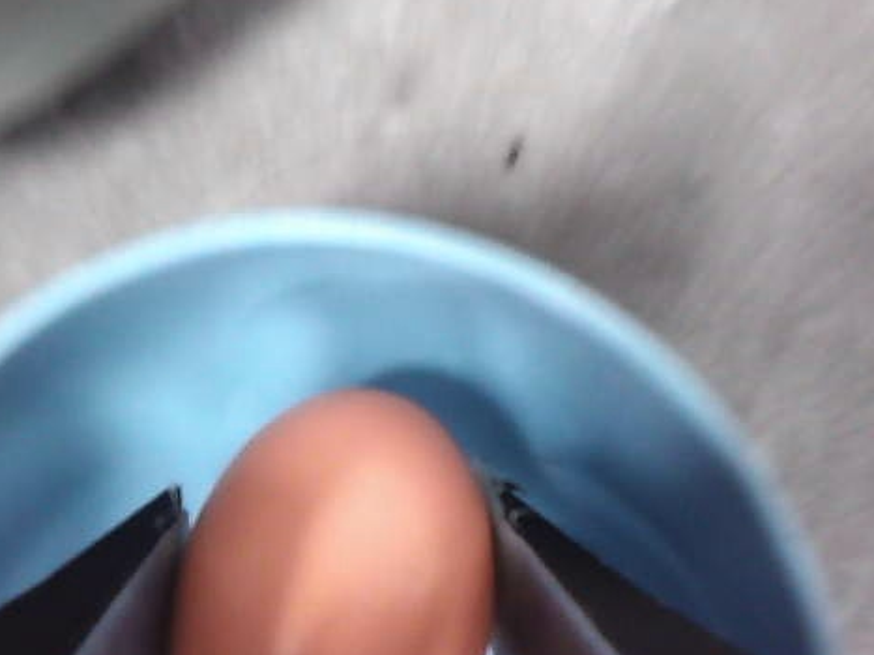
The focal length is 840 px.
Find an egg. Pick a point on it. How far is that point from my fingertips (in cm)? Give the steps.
Where the fingertips would meet: pixel (334, 508), depth ≈ 13.4 cm
Egg: pixel (334, 599), depth ≈ 9.6 cm
Ahead = object depth - fingertip depth = 9.6 - 13.4 = -3.8 cm
Right of the fingertips ≈ 0.0 cm
Down from the fingertips ≈ 0.3 cm
Total distance = sqrt(ahead^2 + right^2 + down^2) = sqrt((-3.8)^2 + 0.0^2 + 0.3^2) = 3.8 cm
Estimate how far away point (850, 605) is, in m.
0.146
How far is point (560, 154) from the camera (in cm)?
15.7
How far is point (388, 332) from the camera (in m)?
0.122
